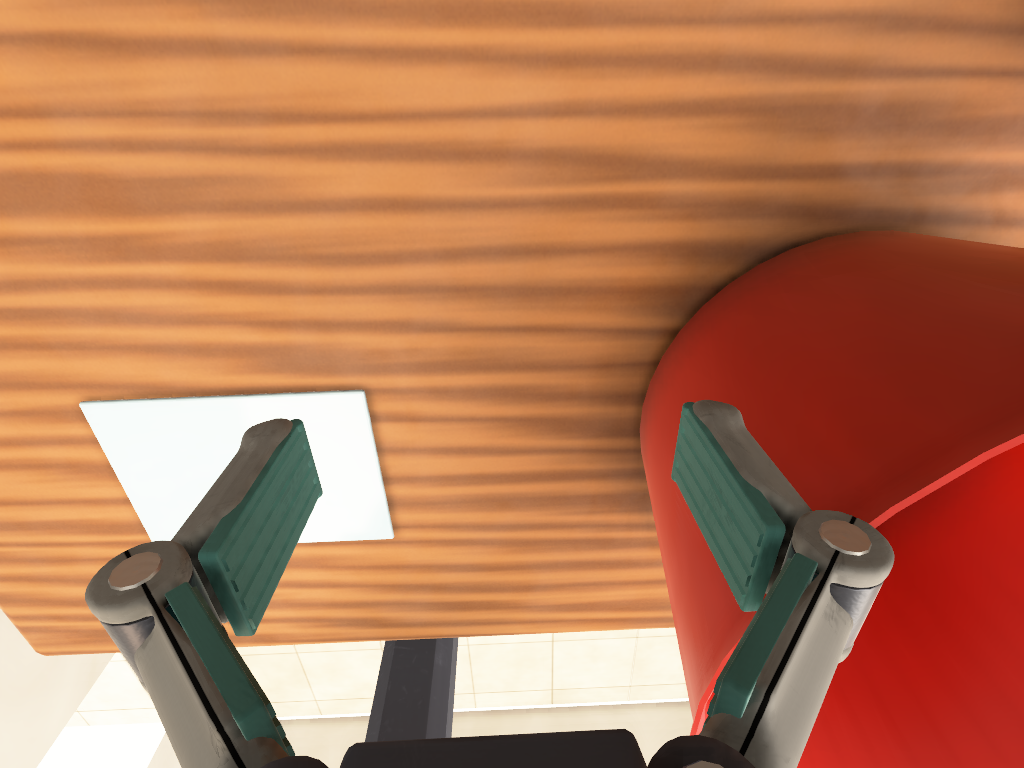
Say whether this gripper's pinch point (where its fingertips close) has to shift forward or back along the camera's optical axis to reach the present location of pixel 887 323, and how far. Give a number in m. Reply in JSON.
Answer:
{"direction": "forward", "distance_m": 0.045}

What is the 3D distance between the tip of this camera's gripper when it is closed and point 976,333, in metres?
0.150

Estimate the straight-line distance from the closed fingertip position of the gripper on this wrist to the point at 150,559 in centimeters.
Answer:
7.6

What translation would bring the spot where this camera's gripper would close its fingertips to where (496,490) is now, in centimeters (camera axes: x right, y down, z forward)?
(-0.7, 6.0, 23.2)

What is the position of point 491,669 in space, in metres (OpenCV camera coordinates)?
(-0.075, 1.048, 1.861)

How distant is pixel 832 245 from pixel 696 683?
0.220 metres

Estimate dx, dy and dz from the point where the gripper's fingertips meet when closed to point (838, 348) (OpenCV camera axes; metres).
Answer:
(0.124, -0.030, 0.051)

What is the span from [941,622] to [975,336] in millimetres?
267

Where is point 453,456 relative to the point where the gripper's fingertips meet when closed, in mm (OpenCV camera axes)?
(-36, 33, 216)

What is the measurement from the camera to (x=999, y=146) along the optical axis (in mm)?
262

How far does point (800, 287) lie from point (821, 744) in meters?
0.248

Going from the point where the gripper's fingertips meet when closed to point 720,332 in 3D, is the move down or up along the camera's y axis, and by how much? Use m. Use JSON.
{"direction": "up", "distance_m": 0.043}

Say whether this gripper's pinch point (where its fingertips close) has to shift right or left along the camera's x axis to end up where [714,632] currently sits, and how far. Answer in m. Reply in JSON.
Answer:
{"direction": "right", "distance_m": 0.074}

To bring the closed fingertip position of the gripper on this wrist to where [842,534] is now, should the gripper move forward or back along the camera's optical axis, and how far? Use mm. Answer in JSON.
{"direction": "back", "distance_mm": 47}

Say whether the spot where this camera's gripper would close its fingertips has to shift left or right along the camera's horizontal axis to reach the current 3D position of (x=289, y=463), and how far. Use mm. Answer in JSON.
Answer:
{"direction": "left", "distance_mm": 48}

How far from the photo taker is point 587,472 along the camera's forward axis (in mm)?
361

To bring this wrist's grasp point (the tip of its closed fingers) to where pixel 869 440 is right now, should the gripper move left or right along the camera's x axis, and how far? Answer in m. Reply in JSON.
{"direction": "right", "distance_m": 0.110}

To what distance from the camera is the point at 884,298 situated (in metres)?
0.194

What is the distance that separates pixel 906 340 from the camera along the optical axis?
168mm

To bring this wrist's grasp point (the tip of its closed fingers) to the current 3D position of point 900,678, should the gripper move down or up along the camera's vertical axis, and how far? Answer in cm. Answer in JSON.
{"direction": "down", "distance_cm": 16.1}
